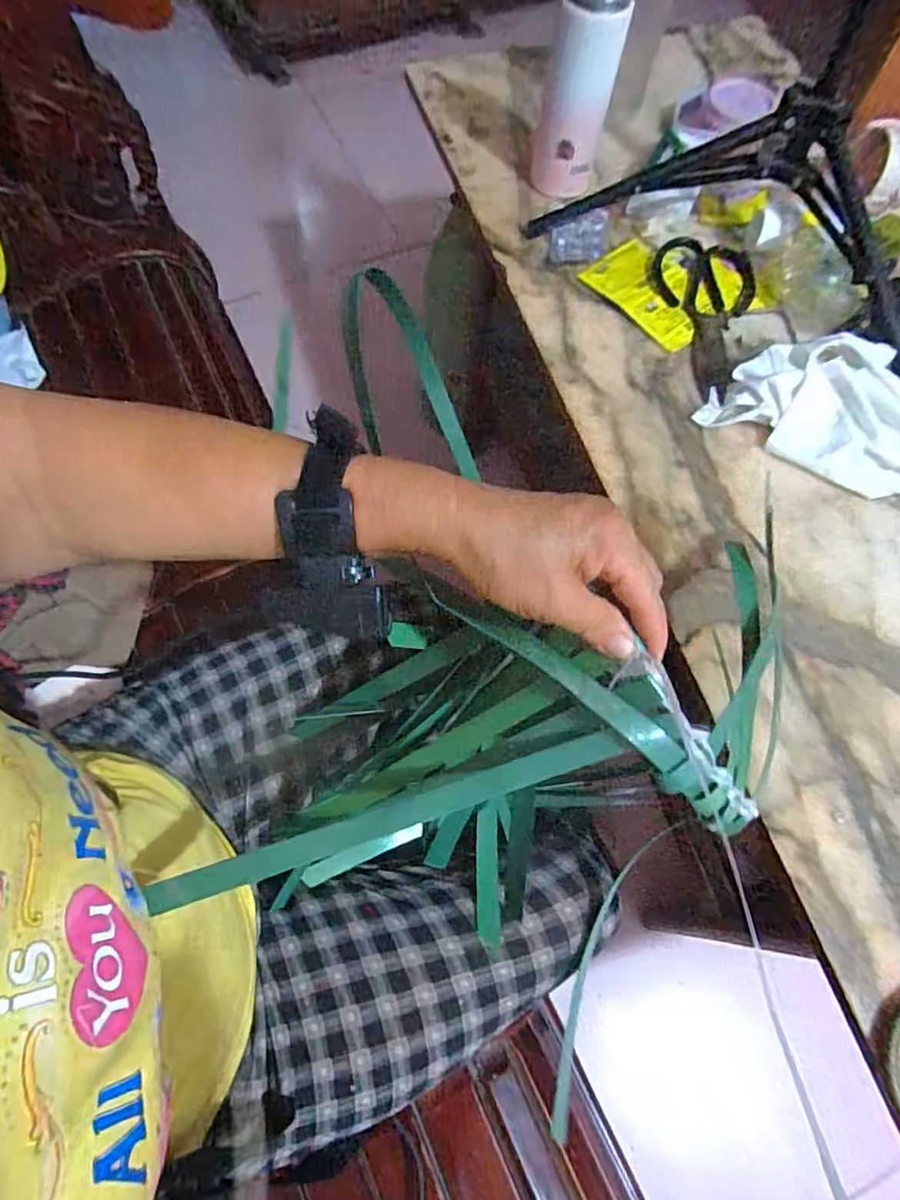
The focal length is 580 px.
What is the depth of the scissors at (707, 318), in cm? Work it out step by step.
Opposite edges: (658, 248), (723, 398)
True span across the view ~ 16.4 cm
Apparent span = sqrt((723 - 658)**2 + (398 - 248)**2) = 163 px
Distance from the camera = focal length * true span / apparent span = 580 * 16.4 / 163 = 58.4 cm
